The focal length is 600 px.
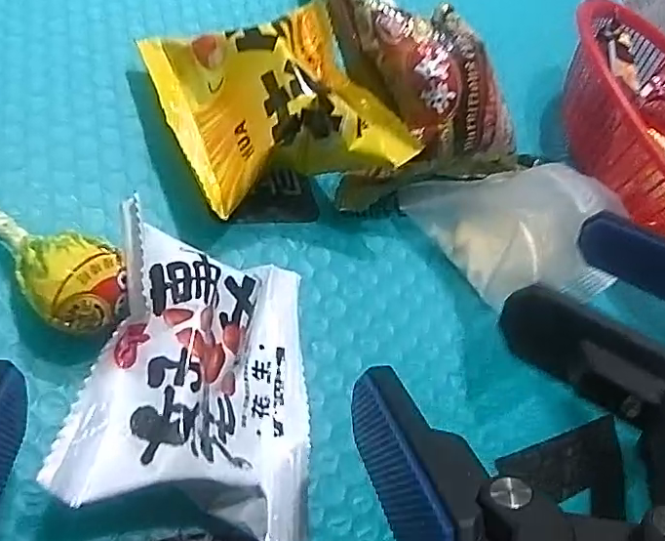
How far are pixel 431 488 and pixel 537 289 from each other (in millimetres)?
61

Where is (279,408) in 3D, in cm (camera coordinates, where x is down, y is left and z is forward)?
(3.5, 1.3, 14.9)

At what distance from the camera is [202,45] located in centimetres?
17.5

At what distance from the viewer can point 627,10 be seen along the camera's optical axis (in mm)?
307

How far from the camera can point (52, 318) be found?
0.414ft

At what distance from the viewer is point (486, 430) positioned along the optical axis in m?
0.187

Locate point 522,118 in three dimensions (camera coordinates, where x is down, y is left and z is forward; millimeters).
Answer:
(-73, -99, 288)

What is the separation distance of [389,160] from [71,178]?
94mm

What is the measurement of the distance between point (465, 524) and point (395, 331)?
0.111 m

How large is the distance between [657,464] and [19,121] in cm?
18.9

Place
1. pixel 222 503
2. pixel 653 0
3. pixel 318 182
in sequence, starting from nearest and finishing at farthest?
pixel 222 503, pixel 318 182, pixel 653 0

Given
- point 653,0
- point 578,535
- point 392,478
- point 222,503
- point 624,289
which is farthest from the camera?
point 653,0

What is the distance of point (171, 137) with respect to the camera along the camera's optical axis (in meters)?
0.182

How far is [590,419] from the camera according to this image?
212 millimetres

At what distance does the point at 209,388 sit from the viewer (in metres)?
0.126

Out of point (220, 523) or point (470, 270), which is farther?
point (470, 270)

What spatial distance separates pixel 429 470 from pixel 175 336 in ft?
0.200

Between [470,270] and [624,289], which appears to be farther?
[624,289]

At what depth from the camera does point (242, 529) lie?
0.129m

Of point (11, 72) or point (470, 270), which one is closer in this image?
point (11, 72)

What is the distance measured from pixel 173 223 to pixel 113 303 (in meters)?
0.043

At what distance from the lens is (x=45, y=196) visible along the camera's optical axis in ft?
0.500

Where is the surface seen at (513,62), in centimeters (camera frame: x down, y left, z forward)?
(-11.0, -10.5, 30.9)
